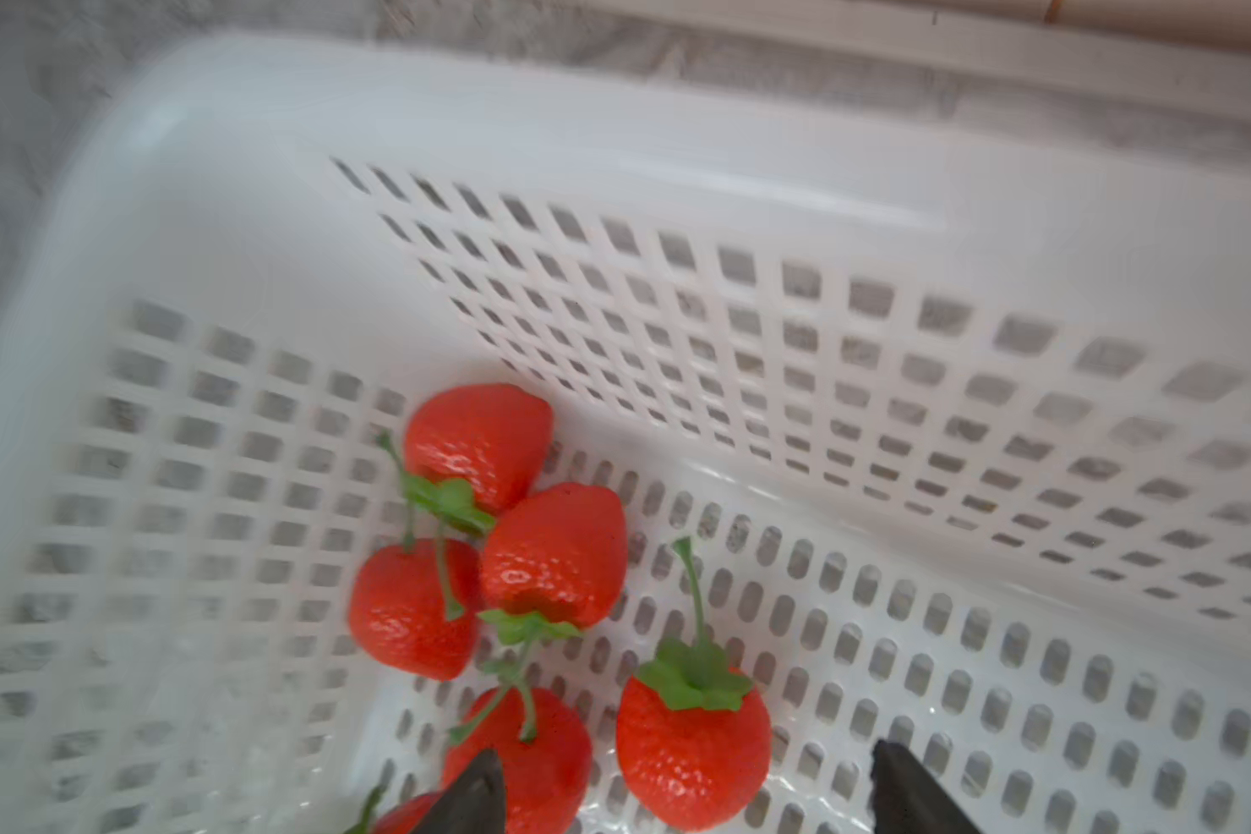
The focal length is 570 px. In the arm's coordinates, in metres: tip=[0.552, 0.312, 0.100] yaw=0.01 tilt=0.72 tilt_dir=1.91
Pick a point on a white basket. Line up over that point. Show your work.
White basket: at (708, 134)
Spot straight below the gripper: (751, 718)
Offset right in the picture ≈ 0.010 m, ignoring height (the point only appears left of the landing spot because of the viewpoint)
Offset up in the picture ≈ 0.089 m
Picture right, in the arm's axes = (cos(yaw), sin(yaw)) = (cos(0.01), sin(0.01)) = (1.000, 0.010)
Picture up, in the arm's axes = (-sin(yaw), cos(yaw)) = (-0.010, 1.000)
Move = offset right × picture right + offset up × picture up = 0.010 × (1.000, 0.010) + 0.089 × (-0.010, 1.000) = (0.009, 0.089) m
Target = tip + move = (0.552, 0.312) + (0.009, 0.089) = (0.561, 0.401) m
Distance to move = √(0.009² + 0.089²) = 0.089 m
Already lined up (within 0.02 m)? 0.089 ≥ 0.02, so no
